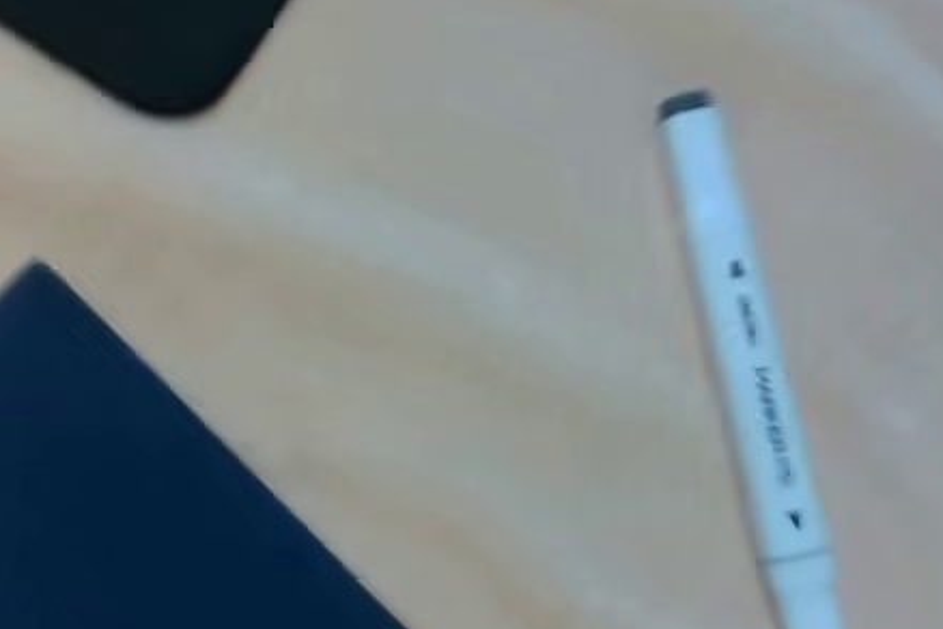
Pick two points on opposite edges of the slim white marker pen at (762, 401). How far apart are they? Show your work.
Actual span ≈ 1.5 cm
Edge pixels: (728, 409), (793, 394)
Span in pixels = √((793 − 728)² + (409 − 394)²) = 67 px
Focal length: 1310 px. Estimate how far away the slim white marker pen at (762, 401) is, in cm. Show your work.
Depth = focal length × actual span ÷ span in pixels = 1310 × 1.5 ÷ 67 = 29.3 cm
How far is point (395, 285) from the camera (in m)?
0.318
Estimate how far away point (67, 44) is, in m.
0.313
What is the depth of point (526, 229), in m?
0.322
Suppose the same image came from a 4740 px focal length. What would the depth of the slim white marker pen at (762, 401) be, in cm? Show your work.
Depth = focal length × actual span ÷ span in pixels = 4740 × 1.5 ÷ 67 = 106.1 cm
